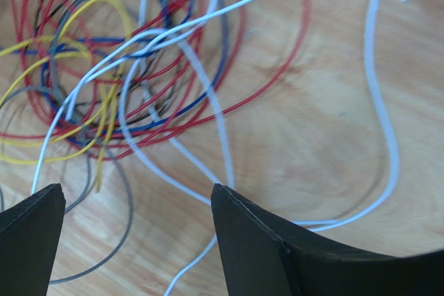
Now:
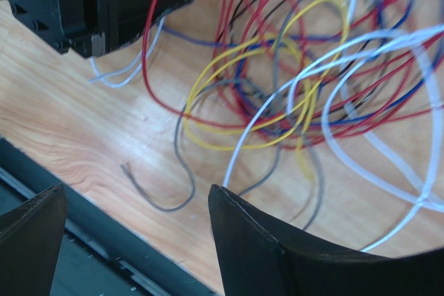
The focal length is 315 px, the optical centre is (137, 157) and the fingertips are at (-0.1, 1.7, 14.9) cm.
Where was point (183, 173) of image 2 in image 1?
[8, 192]
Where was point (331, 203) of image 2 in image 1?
[154, 217]
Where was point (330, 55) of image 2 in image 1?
[112, 56]
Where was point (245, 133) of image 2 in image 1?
[45, 143]
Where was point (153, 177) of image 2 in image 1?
out of view
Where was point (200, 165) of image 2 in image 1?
[20, 182]
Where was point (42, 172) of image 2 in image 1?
out of view
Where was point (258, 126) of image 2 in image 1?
[63, 134]
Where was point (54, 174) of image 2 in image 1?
out of view
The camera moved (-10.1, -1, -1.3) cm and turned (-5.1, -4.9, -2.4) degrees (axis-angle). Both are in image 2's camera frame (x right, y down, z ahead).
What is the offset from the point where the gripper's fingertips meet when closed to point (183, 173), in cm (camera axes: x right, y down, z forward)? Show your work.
Same point in image 1: (8, 192)
Lens distortion: small
With the camera's turn undone = (8, 192) rotated by (5.1, 4.9, 2.4) degrees = (38, 159)
Shift in x = 38 − 183 = -145 px
Pixels from centre = 38 − 137 = -99 px
Depth = (focal length × move right − pixels from centre × move ahead) ÷ shift = (315 × (-10.1) − (-99) × (-1.3)) ÷ (-145) = (-3181.5 − 128.7) ÷ (-145) = -3310.2 ÷ (-145) = 22.8 cm
Right of the camera = (x − centre x) × depth ÷ focal length = (183 − 137) × 22.8 ÷ 315 = 3.3 cm
Down from the camera = (y − centre y) × depth ÷ focal length = (173 − 157) × 22.8 ÷ 315 = 1.2 cm
From the fingertips = (right, down, depth) − fingertips = (3.3, 1.2, 22.8) − (-0.1, 1.7, 14.9) = (3.4, -0.5, 7.9) cm
If I closed now, would that point be between the fingertips? no
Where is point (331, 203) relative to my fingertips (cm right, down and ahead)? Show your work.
Same point in image 1: (154, 217)
Lens distortion: small
With the camera's turn undone = (154, 217) rotated by (5.1, 4.9, 2.4) degrees = (179, 190)
Shift in x = 179 − 331 = -152 px
Pixels from centre = 179 − 137 = 42 px
Depth = (focal length × move right − pixels from centre × move ahead) ÷ shift = (315 × (-10.1) − 42 × (-1.3)) ÷ (-152) = (-3181.5 − (-54.6)) ÷ (-152) = -3126.9 ÷ (-152) = 20.6 cm
Right of the camera = (x − centre x) × depth ÷ focal length = (331 − 137) × 20.6 ÷ 315 = 12.7 cm
Down from the camera = (y − centre y) × depth ÷ focal length = (203 − 157) × 20.6 ÷ 315 = 3.0 cm
From the fingertips = (right, down, depth) − fingertips = (12.7, 3.0, 20.6) − (-0.1, 1.7, 14.9) = (12.8, 1.3, 5.7) cm
If I closed now, would that point be between the fingertips? no
